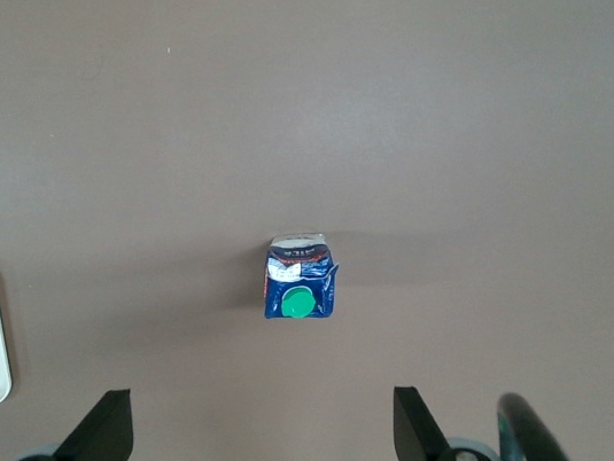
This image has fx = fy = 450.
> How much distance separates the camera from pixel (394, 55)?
It's roughly 0.616 m from the lens.
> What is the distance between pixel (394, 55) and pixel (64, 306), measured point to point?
~0.598 m
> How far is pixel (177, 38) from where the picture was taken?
Its depth is about 0.603 m.
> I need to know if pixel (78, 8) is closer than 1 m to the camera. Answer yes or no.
Yes
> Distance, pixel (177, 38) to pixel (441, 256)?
About 0.483 m, straight-line.
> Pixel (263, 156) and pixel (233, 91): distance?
I'd say 0.099 m.
